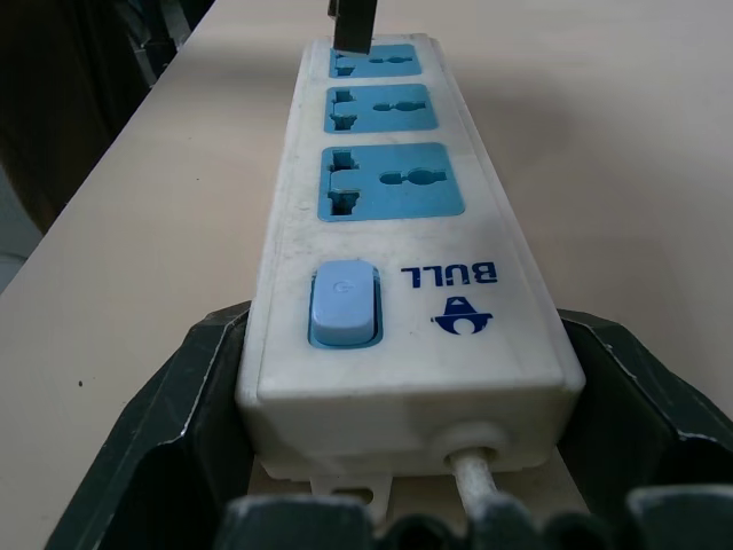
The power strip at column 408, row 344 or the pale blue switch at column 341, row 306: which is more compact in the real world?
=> the pale blue switch
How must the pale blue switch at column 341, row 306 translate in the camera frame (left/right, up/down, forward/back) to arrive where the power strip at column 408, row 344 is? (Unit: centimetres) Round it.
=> right by 1 cm, down by 1 cm, back by 0 cm
